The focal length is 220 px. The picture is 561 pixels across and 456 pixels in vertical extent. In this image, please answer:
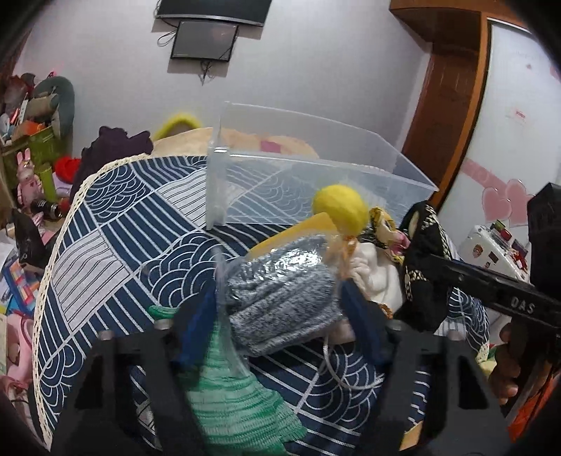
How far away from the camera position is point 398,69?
1.45 m

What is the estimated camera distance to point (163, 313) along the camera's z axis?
106 millimetres

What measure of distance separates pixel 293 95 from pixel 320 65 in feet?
1.12

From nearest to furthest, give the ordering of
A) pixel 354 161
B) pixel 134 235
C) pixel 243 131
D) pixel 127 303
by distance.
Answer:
1. pixel 127 303
2. pixel 134 235
3. pixel 243 131
4. pixel 354 161

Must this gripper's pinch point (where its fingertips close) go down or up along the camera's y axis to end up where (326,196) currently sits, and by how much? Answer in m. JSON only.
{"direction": "up", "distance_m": 0.058}

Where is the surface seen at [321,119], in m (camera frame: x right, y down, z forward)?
(0.058, -0.156, 0.282)

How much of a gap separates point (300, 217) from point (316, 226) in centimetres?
5.5

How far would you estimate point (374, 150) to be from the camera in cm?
31.6

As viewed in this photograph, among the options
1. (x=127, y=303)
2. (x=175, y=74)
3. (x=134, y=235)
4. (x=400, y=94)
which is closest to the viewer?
(x=127, y=303)

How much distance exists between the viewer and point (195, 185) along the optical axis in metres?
0.22

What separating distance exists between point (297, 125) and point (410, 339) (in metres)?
0.29

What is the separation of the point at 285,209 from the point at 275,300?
0.10 meters

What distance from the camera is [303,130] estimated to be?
28.9 cm

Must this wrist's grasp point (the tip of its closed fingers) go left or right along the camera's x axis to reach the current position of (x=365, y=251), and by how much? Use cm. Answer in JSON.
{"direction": "right", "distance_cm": 6.5}

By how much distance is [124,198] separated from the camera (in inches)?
7.14

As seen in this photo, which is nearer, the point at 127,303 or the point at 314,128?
the point at 127,303

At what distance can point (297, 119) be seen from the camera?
27.7 cm

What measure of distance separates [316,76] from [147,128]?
1.30m

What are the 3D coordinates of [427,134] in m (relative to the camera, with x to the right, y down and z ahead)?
(1.459, -0.916, 1.641)

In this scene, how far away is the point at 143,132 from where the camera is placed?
68.0cm

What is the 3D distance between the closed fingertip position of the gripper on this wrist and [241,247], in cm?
5.8

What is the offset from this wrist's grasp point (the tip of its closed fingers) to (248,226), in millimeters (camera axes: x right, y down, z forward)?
(-30, -35, 62)

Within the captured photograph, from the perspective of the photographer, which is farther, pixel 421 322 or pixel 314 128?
pixel 314 128

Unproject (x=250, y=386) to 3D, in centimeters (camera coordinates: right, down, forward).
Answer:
(-1.6, 8.2, 8.9)

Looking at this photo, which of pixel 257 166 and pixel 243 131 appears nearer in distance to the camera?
pixel 257 166

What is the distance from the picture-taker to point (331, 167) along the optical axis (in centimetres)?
16.2

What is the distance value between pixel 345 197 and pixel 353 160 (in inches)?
8.40
